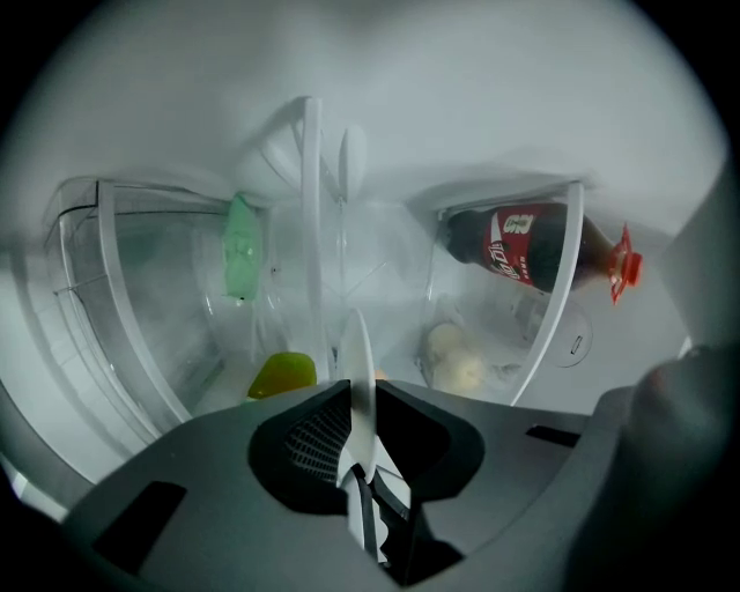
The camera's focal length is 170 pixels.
[request] Quick one: depth of the surface at (497, 343), in centimeters? Reply in plain English.
[reply] Looks like 30.0 cm.
[request] How far back from the lens is the surface at (427, 223), in centimeters? Reply in plain English.
[reply] Looks like 33.2 cm.
[request] Can you tell me whether the surface at (427, 162) or the surface at (357, 294) is closer to the camera? Reply in plain English.
[reply] It looks like the surface at (427, 162) is nearer.
[request] Depth of the surface at (448, 228) from the viewer, in centimeters? Reply in plain English.
[reply] Depth: 30.1 cm.
[request] Check whether the distance from the camera to the surface at (207, 298) is below 50 cm.
[reply] Yes
[request] In this picture, how far from the camera is the surface at (261, 361), in centimeters? Reply in plain English.
[reply] Around 34.6 cm.
